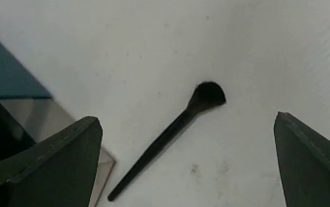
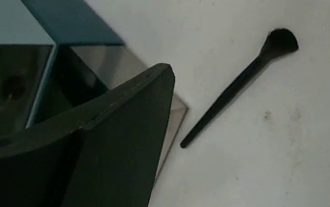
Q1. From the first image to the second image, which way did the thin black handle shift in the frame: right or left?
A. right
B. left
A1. A

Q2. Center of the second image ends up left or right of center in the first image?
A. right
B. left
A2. B

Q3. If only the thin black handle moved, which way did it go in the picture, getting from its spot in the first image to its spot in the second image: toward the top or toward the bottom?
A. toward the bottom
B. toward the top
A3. B

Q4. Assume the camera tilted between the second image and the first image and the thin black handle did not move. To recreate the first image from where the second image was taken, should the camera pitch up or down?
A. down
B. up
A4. B

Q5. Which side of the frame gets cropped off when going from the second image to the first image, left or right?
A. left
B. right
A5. A

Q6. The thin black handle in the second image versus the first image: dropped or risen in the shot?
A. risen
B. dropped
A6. A

